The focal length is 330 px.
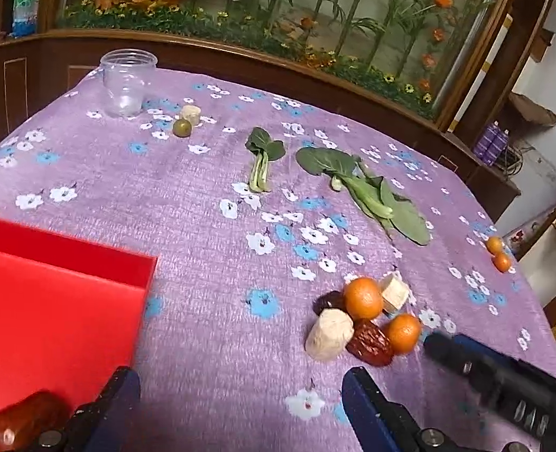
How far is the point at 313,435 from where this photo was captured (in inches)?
6.73

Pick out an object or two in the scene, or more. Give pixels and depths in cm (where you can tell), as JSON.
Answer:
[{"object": "clear plastic cup", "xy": [127, 82]}, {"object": "red tray", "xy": [31, 245], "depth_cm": 17.4}, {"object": "single stalk", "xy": [262, 155], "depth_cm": 40.8}, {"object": "small green fruit", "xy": [181, 127], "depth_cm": 38.6}, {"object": "red date", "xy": [24, 420], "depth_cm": 9.4}]

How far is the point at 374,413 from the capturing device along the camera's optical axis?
0.265 ft

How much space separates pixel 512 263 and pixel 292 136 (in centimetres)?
48.1

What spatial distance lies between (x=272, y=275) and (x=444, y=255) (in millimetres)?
282

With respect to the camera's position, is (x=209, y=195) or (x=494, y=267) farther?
(x=494, y=267)

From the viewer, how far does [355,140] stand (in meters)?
0.628

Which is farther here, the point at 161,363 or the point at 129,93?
the point at 129,93

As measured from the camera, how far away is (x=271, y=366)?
0.200m

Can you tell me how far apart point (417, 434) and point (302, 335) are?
16.3 centimetres

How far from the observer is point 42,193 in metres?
0.244

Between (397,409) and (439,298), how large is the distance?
293 mm

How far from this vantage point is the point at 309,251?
30.6 centimetres

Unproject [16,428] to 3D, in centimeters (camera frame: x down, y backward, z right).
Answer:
(8.6, -8.9, -11.8)

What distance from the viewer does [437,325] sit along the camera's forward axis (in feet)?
0.964

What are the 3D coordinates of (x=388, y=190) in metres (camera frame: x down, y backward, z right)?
(-0.053, -0.430, 0.152)

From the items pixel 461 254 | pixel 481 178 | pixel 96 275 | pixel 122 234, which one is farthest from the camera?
pixel 481 178

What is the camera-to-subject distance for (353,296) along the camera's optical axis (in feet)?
0.809
